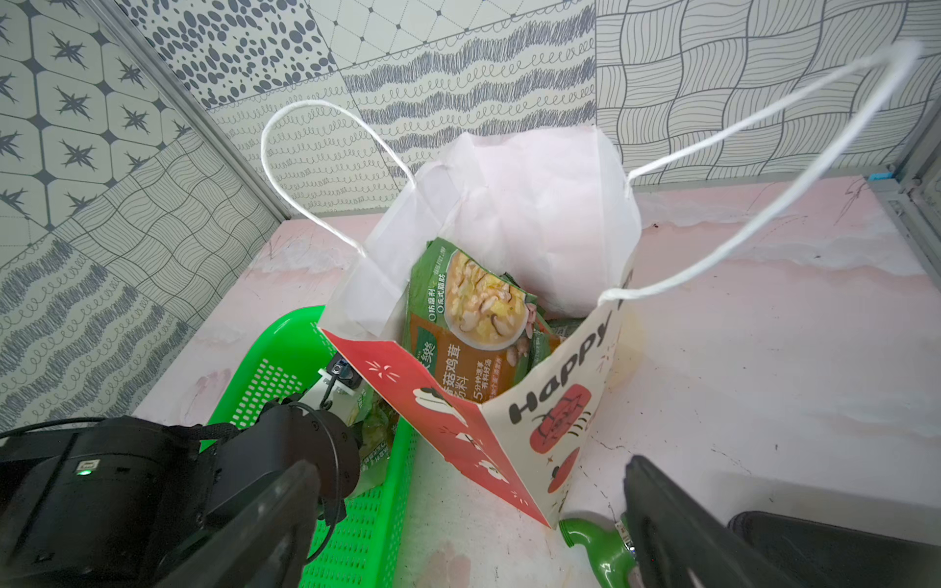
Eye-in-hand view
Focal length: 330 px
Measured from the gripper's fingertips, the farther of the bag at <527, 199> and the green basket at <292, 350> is the green basket.
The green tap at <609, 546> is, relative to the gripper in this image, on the right.
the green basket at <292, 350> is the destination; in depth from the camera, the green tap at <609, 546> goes farther
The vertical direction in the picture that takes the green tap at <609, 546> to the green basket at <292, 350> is up.
